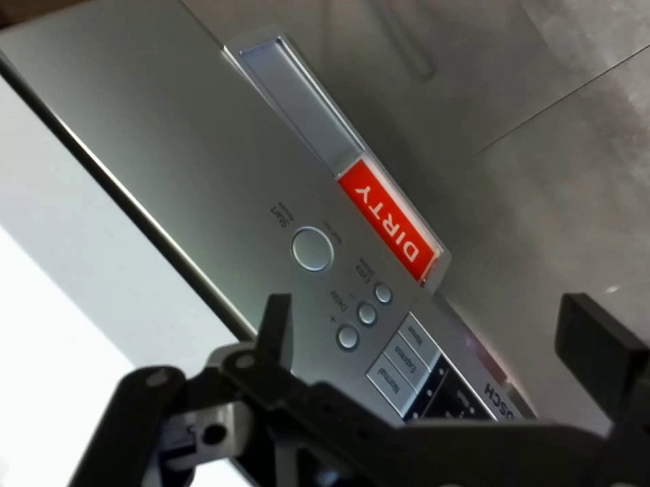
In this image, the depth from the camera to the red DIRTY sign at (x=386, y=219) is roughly 28.7 centimeters.
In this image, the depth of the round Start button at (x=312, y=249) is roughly 23.2 centimeters.
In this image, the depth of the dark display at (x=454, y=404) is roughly 25.5 centimeters.
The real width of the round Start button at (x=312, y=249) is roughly 2.2 centimeters.
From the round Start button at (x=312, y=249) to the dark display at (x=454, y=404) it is 10.9 centimeters.
